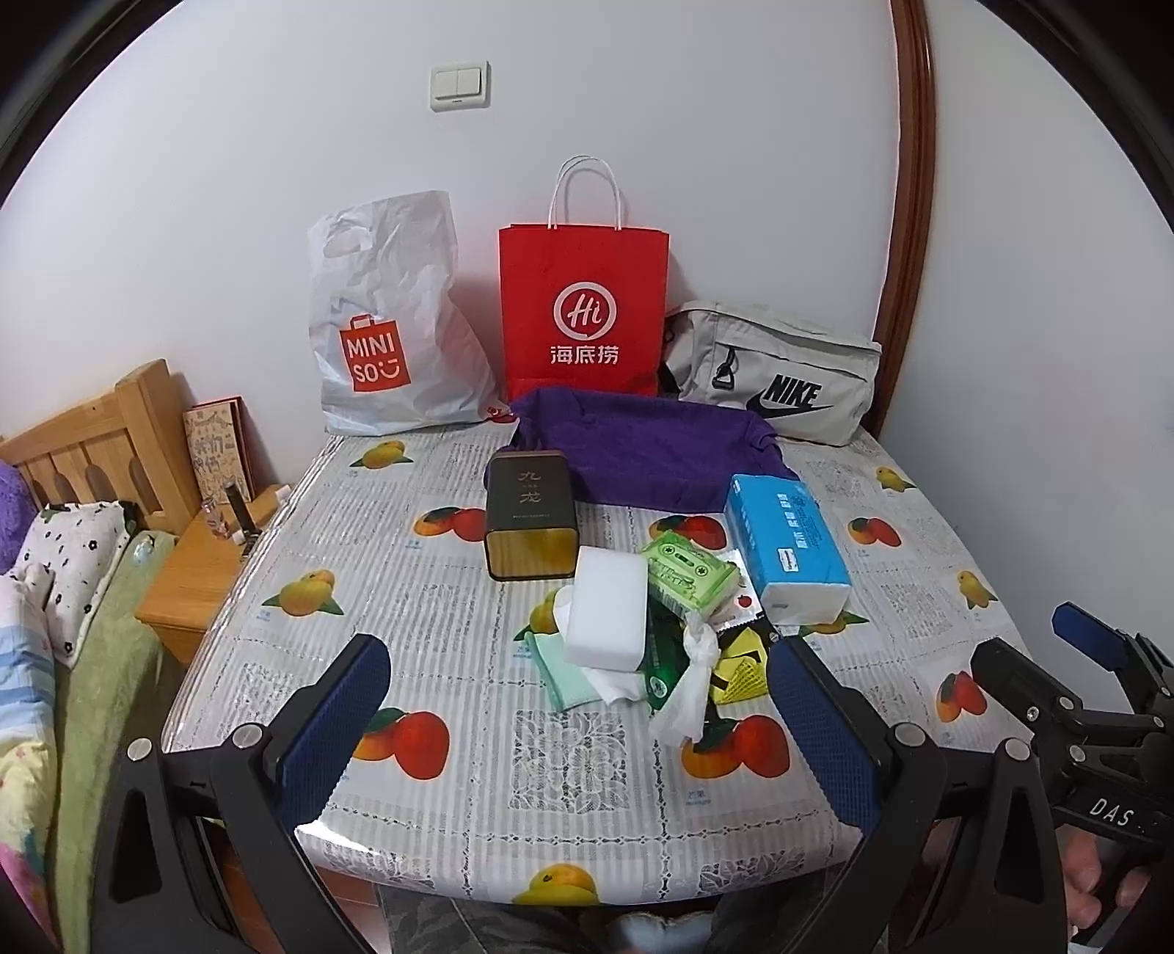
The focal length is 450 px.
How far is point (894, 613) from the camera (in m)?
0.37
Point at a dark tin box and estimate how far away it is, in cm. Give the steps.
Location: (530, 514)
Opposite edges: (485, 515), (576, 515)
Size in pixels = 576 − 485 = 91 px
True size ≈ 7.8 cm
Distance from the camera = focal length × true size ÷ size in pixels = 450 × 7.8 ÷ 91 = 38.6 cm
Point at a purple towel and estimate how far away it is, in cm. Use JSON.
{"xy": [646, 448], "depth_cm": 58.8}
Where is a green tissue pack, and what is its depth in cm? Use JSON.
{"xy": [689, 572], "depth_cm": 32.8}
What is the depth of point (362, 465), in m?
0.54
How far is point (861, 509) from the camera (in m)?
0.51
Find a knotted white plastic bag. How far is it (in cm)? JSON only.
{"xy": [691, 684], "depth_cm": 28.8}
